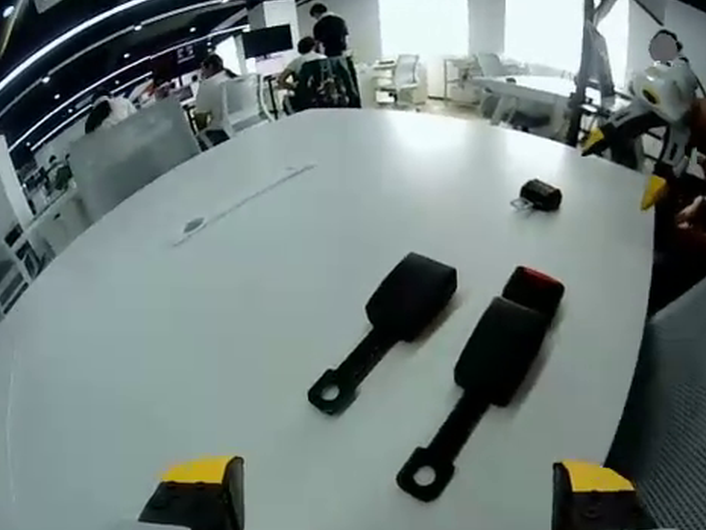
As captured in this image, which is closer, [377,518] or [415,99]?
[377,518]

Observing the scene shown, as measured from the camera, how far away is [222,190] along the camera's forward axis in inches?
23.25

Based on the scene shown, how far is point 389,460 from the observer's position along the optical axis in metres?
0.180

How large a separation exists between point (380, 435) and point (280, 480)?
78 mm

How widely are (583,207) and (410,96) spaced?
4093 millimetres

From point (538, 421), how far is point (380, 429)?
0.374 ft

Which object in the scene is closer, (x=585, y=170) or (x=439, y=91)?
(x=585, y=170)

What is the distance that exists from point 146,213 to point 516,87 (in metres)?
2.257

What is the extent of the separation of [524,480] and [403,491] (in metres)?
0.080

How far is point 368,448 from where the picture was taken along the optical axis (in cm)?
19.0

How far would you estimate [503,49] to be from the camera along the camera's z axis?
3.071 m

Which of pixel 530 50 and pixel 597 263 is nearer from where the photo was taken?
pixel 597 263

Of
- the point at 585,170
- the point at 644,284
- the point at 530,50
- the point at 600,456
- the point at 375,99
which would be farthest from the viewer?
the point at 375,99

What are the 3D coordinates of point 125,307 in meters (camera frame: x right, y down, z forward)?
(-0.318, 0.045, 0.361)

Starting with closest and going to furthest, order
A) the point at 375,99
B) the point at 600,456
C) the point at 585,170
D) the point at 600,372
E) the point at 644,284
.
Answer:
the point at 600,456 < the point at 600,372 < the point at 644,284 < the point at 585,170 < the point at 375,99

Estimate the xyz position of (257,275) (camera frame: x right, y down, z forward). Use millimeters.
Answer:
(-109, 10, 355)

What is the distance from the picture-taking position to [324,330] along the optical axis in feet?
0.912

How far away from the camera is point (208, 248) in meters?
0.425

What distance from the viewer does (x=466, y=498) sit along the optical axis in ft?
0.492

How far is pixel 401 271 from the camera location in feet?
0.911

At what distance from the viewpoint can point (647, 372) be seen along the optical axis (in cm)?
17.6

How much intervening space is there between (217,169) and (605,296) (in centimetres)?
79.2

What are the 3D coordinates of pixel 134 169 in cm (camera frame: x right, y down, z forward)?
(-72.2, -33.5, 84.6)
